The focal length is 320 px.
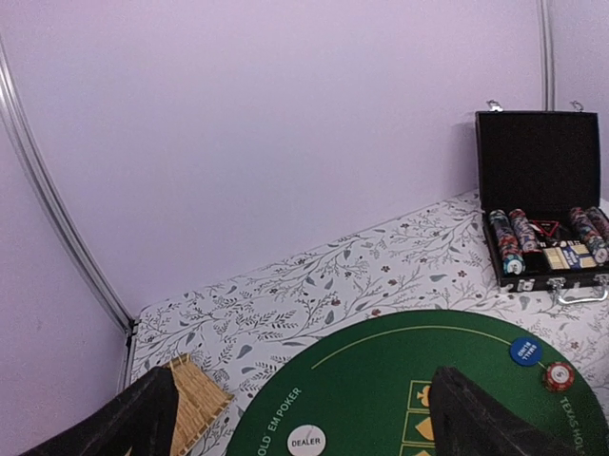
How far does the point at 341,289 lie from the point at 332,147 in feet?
0.865

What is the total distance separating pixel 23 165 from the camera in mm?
422

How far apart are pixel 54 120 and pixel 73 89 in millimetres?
65

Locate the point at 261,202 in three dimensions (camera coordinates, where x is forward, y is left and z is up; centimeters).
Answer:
(61.4, 7.8, 4.0)

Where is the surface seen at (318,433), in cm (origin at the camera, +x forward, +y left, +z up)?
(34.0, -2.0, -25.7)

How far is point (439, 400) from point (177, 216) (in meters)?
0.570

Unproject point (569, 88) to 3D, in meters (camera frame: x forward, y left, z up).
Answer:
(0.607, -0.711, 0.359)

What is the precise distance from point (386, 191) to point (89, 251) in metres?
0.630

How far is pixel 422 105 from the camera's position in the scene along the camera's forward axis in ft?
2.004

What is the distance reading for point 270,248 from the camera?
2.172 ft

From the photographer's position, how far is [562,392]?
0.279m

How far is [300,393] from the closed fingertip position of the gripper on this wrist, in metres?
0.355

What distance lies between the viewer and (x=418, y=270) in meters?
0.556

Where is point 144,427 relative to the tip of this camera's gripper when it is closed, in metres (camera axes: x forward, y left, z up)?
(-0.021, 0.045, -0.006)

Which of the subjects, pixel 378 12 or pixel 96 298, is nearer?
pixel 378 12

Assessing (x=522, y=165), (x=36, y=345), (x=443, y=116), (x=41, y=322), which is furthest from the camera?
(x=443, y=116)

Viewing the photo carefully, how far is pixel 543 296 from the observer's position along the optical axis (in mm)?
417

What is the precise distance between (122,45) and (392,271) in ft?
2.017

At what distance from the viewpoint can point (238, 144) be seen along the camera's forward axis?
1.816 ft

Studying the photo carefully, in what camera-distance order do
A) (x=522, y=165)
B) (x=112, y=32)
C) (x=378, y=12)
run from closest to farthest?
1. (x=112, y=32)
2. (x=378, y=12)
3. (x=522, y=165)

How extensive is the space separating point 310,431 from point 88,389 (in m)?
0.377

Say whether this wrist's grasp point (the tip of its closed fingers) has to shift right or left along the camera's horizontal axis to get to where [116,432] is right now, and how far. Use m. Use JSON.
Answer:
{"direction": "left", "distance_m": 0.045}

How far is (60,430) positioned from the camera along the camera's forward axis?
30.2 cm

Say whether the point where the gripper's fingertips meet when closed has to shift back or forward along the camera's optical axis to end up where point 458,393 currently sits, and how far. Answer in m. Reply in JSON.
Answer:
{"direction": "back", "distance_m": 0.020}

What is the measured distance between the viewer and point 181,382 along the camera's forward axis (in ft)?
1.397

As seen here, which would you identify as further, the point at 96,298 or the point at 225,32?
the point at 96,298
